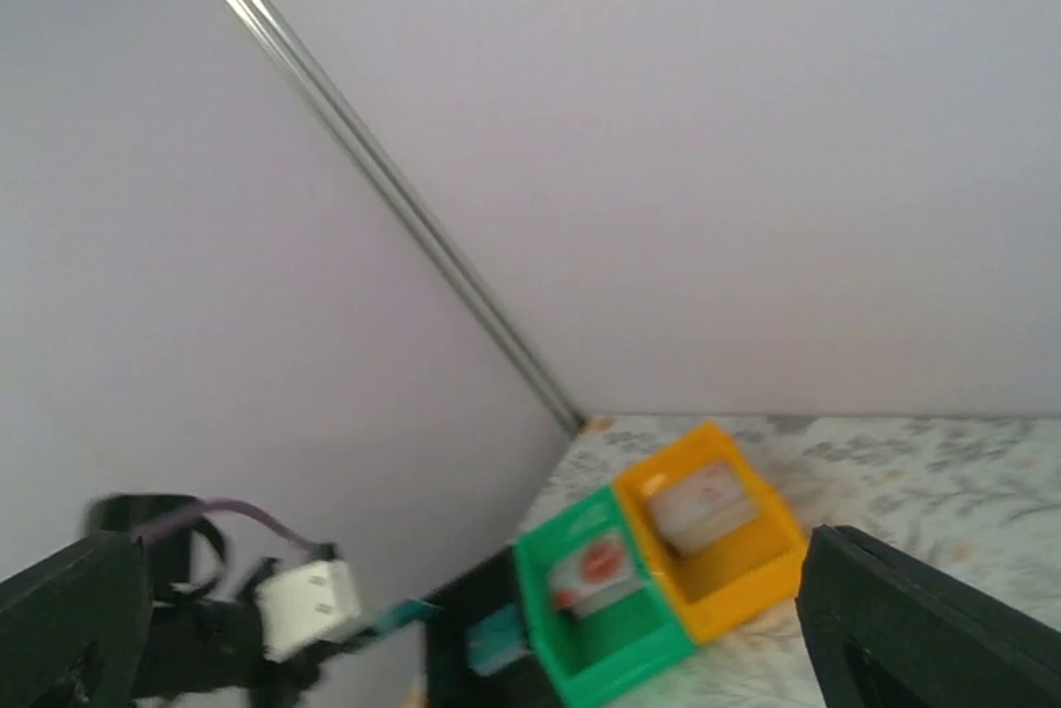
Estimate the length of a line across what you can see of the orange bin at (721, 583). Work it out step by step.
Actual size ≈ 17.8 cm
Edge pixels: (664, 449), (761, 610)
Size in the image = √((761 − 664)² + (610 − 449)²) = 188 px
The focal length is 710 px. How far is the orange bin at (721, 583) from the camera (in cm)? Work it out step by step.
Depth = focal length × actual size ÷ size in the image = 710 × 17.8 ÷ 188 = 67.2 cm
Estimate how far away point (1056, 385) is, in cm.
55.2
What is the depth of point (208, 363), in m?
0.734
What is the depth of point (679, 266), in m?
0.701
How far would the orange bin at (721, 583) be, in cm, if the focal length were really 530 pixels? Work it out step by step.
Depth = focal length × actual size ÷ size in the image = 530 × 17.8 ÷ 188 = 50.2 cm
